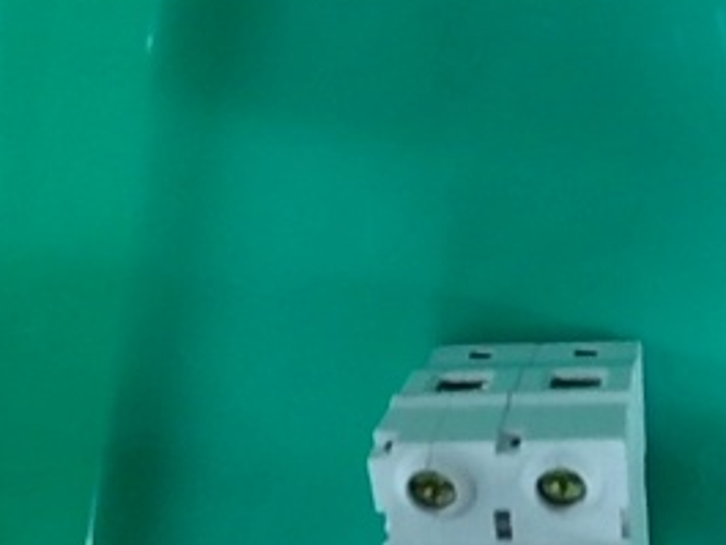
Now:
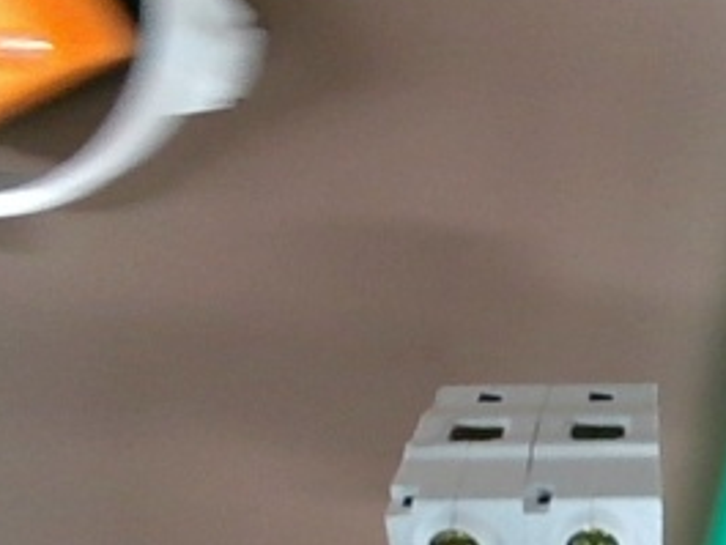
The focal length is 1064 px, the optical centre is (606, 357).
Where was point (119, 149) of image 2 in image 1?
out of view
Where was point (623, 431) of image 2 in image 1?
moved
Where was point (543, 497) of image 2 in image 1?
moved
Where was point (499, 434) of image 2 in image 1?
moved
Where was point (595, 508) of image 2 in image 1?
moved
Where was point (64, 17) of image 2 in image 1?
out of view
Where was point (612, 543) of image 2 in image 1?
moved
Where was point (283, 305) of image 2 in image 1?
out of view
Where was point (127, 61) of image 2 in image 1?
out of view
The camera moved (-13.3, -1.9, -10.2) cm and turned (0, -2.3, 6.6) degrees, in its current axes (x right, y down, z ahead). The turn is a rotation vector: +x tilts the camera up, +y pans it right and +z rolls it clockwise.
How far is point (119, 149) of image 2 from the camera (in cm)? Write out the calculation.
Match in image 1: out of view, so can't triangulate
Estimated depth ~ 25.8 cm
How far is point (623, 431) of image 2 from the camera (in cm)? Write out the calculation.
Match in image 1: it moved, so can't triangulate
Estimated depth ~ 15.9 cm
